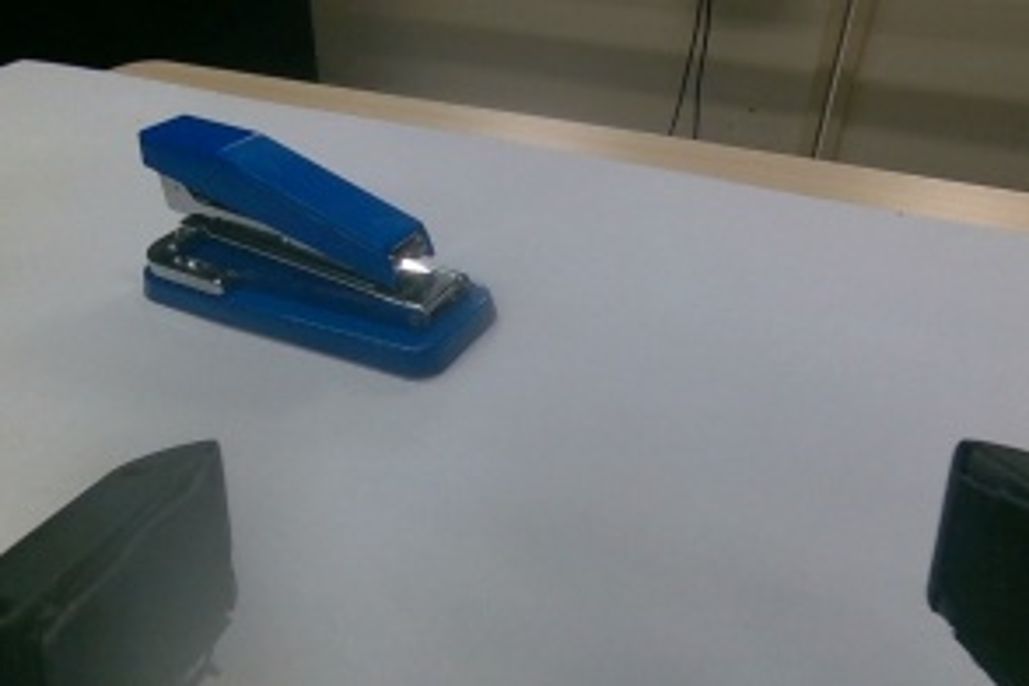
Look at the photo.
Operator: How wide do my fingers need to spread to hold the blue stapler?
Options: 56 millimetres | 112 millimetres
Robot: 56 millimetres
Operator: Give me the depth of the blue stapler.
Options: 122 millimetres | 260 millimetres
Robot: 260 millimetres
